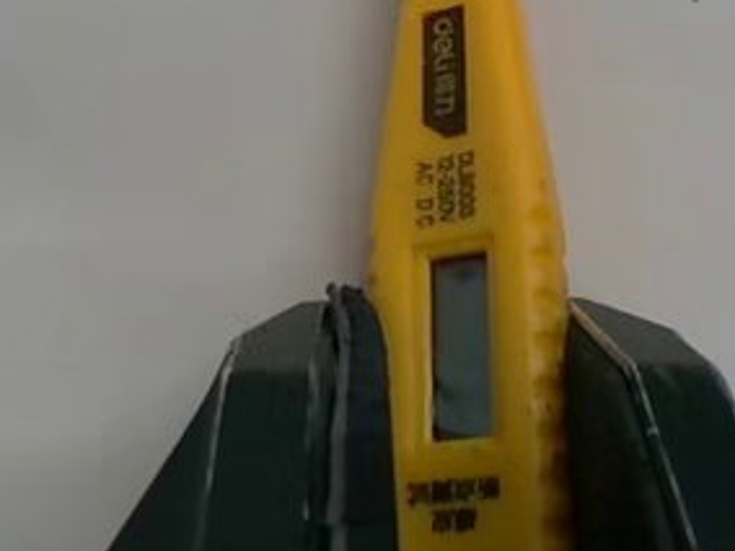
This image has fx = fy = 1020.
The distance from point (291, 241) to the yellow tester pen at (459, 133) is 23 millimetres.
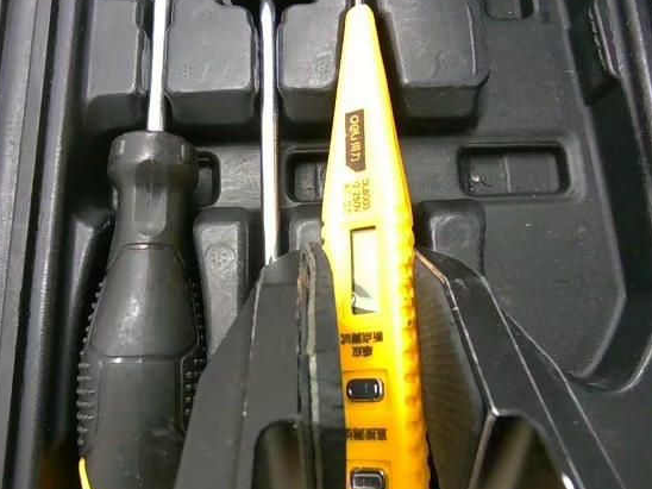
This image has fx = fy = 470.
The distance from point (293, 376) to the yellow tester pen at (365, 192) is 47 millimetres.
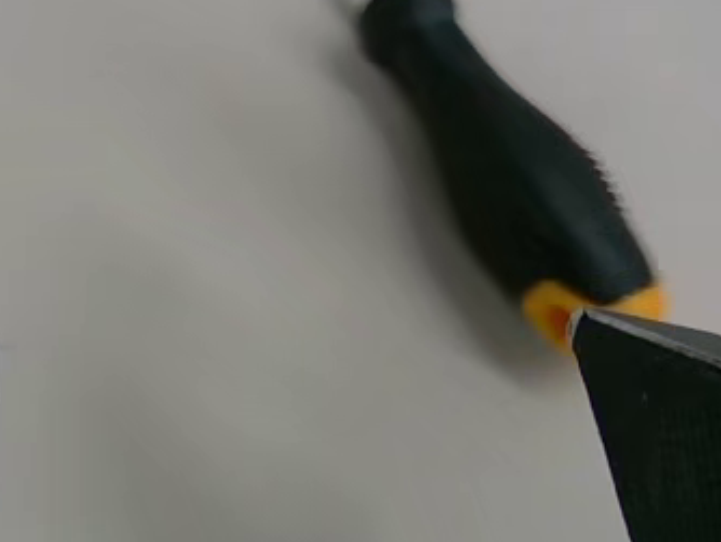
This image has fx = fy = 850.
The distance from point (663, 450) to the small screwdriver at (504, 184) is 91 millimetres.
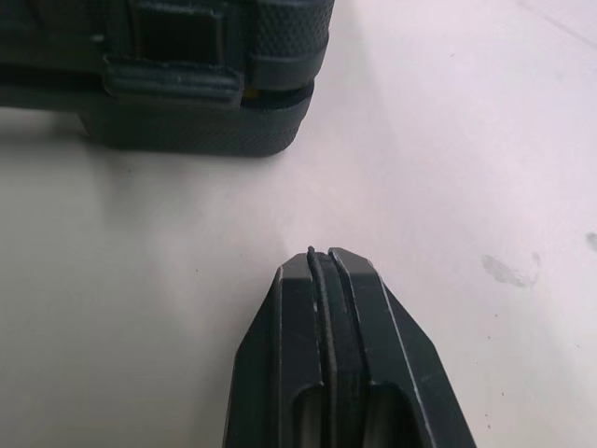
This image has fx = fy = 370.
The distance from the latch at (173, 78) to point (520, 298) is 125 millimetres.
